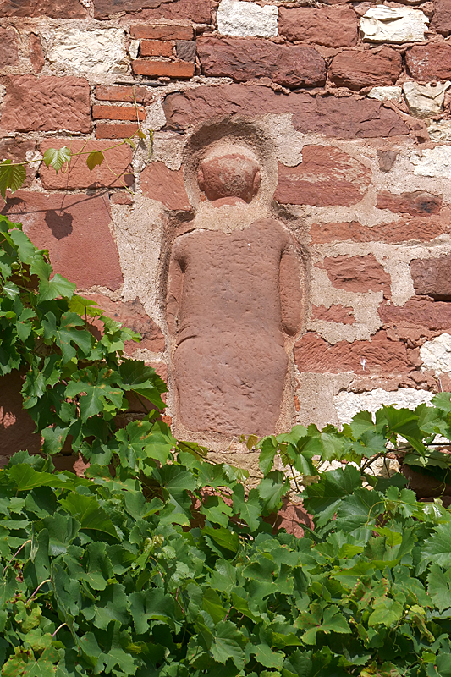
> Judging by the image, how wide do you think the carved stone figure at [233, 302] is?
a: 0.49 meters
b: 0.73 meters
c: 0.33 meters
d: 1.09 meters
a
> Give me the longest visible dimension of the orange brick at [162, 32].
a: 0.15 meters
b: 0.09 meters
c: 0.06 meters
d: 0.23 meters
d
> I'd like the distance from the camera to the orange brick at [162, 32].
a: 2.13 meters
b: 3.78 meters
b
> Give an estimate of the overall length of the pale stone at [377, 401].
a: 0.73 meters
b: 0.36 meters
b
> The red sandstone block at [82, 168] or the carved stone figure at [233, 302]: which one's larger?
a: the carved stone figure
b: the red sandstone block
a
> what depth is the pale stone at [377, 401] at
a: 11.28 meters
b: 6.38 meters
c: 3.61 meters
c
